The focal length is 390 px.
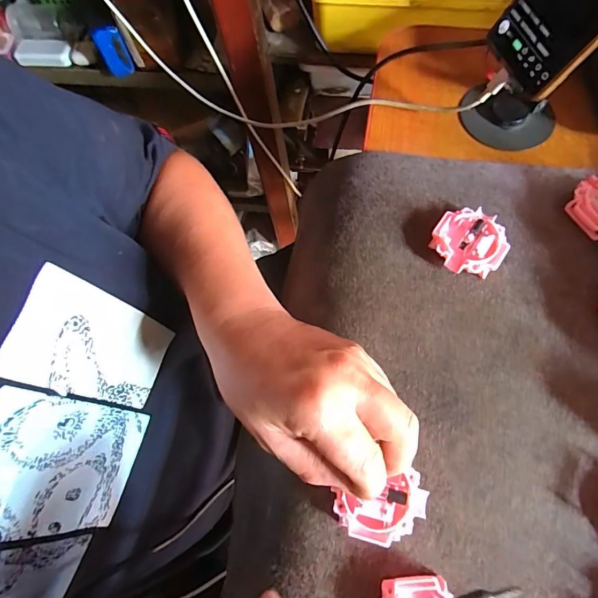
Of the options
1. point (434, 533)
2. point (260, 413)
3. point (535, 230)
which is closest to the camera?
point (260, 413)

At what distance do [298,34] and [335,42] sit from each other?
0.055 meters

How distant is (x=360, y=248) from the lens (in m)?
0.302

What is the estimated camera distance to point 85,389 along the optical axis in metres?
0.248

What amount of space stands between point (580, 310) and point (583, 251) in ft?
0.163

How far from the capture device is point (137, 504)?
302mm

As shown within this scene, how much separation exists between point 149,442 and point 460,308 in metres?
0.260

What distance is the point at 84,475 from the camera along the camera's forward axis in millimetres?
261

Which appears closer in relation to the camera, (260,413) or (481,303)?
(260,413)

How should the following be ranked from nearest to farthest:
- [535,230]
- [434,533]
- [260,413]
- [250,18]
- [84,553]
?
[260,413], [434,533], [84,553], [535,230], [250,18]

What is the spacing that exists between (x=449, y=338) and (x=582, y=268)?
11.8cm

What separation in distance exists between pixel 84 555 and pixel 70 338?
156 millimetres

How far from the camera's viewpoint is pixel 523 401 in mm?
252

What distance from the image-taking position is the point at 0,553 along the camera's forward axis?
0.701ft

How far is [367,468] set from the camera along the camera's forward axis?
0.631 ft

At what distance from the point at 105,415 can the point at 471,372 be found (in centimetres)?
25.1

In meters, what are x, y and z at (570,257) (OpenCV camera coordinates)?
(0.208, -0.032, 0.287)

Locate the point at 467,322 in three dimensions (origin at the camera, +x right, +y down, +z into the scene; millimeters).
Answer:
(121, 17, 274)

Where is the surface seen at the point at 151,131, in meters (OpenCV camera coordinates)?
(-0.119, -0.135, 0.319)

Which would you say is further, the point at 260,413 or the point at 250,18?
the point at 250,18

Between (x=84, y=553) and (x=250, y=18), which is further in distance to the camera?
(x=250, y=18)

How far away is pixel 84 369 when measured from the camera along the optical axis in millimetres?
244

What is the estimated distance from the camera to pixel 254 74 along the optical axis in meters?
0.497
